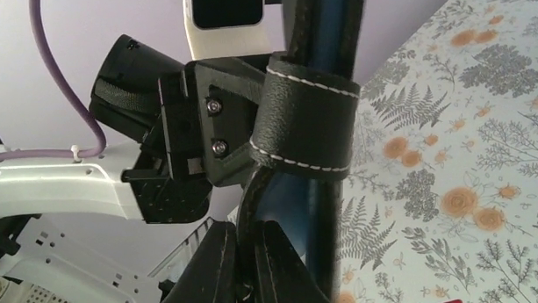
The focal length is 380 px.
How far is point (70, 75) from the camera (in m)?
0.67
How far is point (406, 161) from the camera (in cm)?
55.5
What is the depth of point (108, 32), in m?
0.67
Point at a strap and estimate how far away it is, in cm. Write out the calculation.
Pixel: (302, 137)
Endpoints: (294, 174), (319, 72)
Span in the image = √((319 − 294)² + (174 − 72)²) = 105 px
Physical span ≈ 2.1 cm
Distance = focal length × physical span ÷ span in the image = 380 × 2.1 ÷ 105 = 7.6 cm
